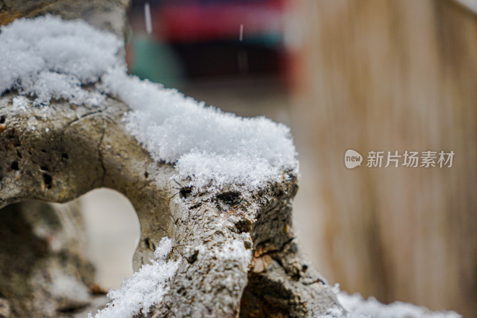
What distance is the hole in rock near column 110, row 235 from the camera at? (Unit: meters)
0.372 meters
